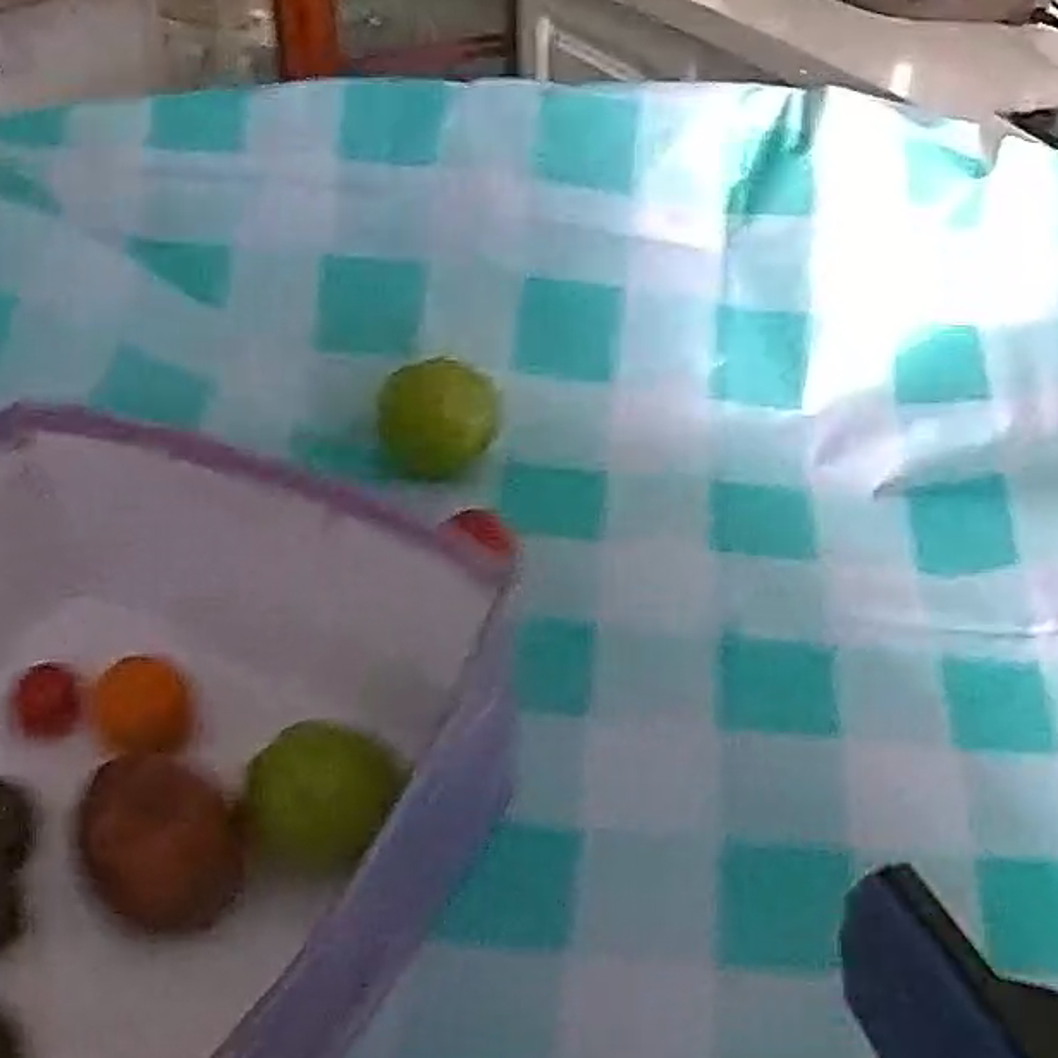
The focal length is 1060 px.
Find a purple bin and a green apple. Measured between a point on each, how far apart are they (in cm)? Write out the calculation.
Purple bin: at (418, 833), depth ≈ 31.1 cm
Green apple: at (439, 420), depth ≈ 53.3 cm
Difference in the image plane ≈ 15.8 cm
Depth difference = 53.3 - 31.1 = 22.2 cm
Total distance = √(difference in the image plane² + depth difference²) = √(15.8² + 22.2²) = 27.2 cm
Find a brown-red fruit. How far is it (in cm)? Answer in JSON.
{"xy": [160, 842], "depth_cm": 35.5}
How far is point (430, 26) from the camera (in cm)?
141.9
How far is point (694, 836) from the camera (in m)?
0.406
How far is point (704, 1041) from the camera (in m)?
0.345
